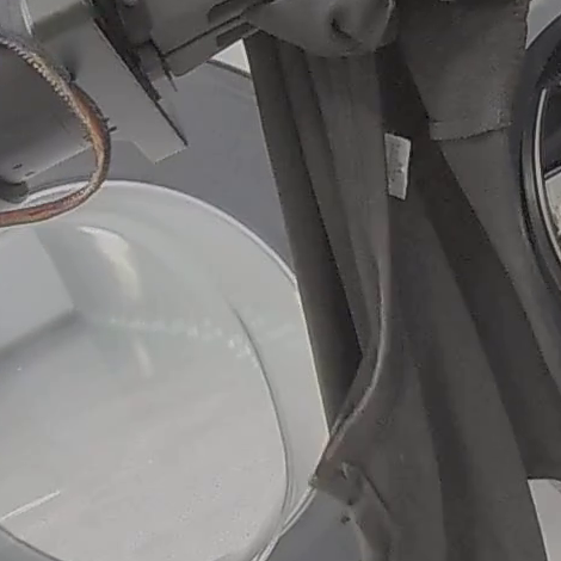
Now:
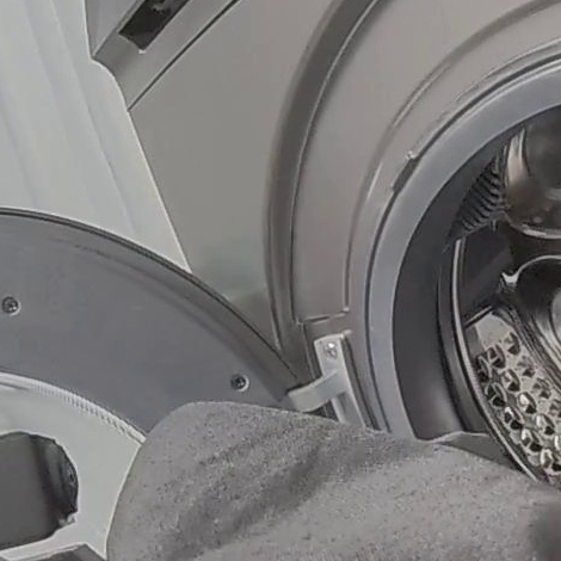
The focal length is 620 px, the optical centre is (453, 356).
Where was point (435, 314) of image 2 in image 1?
[518, 154]
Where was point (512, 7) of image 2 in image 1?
out of view
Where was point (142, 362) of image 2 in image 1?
[267, 178]
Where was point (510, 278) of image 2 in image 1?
out of view
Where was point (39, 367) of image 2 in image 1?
[178, 179]
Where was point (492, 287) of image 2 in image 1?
out of view
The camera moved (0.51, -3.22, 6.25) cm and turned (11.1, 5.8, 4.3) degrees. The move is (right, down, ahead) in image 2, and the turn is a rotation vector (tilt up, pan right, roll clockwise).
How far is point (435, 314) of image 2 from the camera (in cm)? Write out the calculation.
Same point in image 1: (518, 154)
Lens distortion: too large to triangulate
Depth by eye ≈ 36.2 cm
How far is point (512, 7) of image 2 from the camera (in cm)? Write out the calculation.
Same point in image 1: out of view, so can't triangulate
Depth by eye ≈ 21.5 cm
